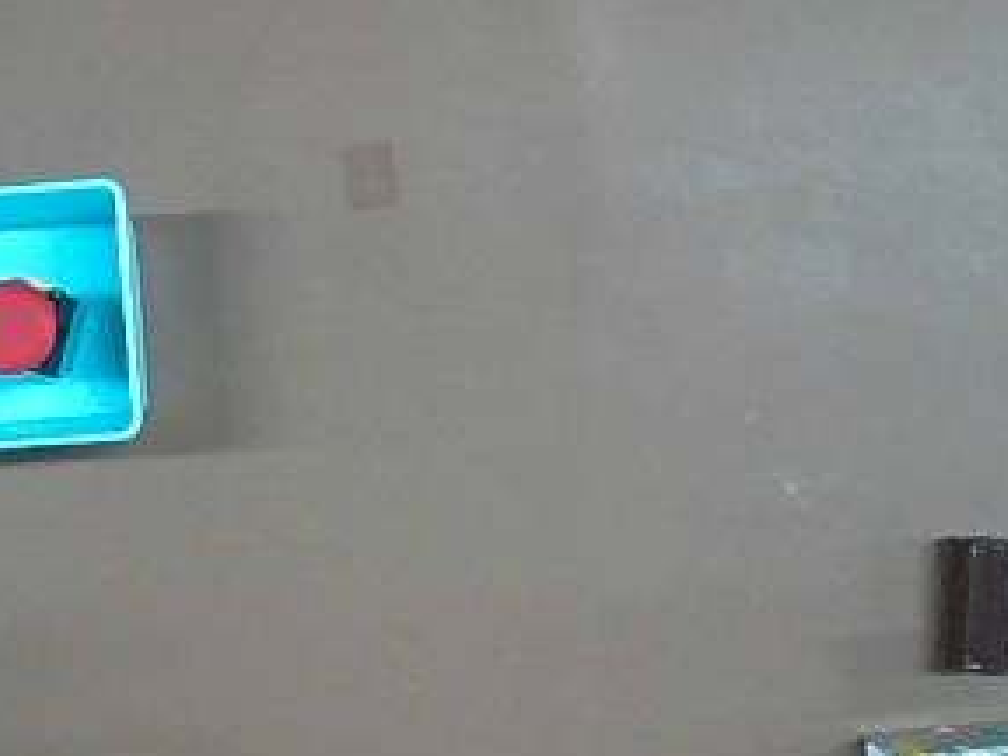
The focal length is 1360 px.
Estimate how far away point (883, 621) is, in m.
0.639
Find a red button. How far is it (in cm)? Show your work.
Position in the image: (15, 327)
Edges: (12, 281), (12, 372)
Apparent span = 372 - 281 = 91 px
Actual span: about 3.7 cm
Distance = focal length * actual span / apparent span = 1360 * 3.7 / 91 = 55.3 cm
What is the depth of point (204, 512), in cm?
63.3
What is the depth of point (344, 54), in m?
0.627
